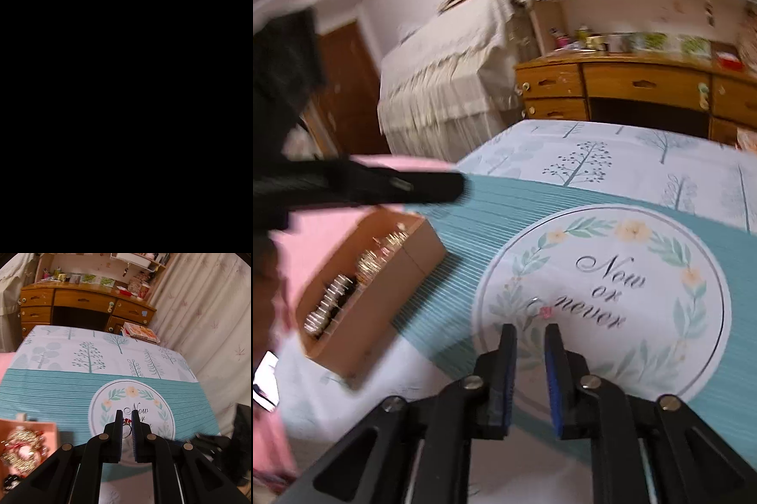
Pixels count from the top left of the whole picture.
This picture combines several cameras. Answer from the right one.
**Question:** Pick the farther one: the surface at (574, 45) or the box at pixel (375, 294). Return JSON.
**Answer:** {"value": "surface at (574, 45)"}

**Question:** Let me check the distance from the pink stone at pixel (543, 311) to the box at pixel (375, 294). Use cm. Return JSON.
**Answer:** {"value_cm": 14.7}

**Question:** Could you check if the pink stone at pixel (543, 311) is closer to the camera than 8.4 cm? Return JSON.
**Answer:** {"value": false}

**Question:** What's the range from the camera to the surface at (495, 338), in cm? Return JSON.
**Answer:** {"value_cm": 18.4}

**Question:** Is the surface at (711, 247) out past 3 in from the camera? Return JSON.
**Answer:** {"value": true}

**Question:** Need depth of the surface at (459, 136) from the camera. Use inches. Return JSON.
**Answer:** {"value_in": 56.2}

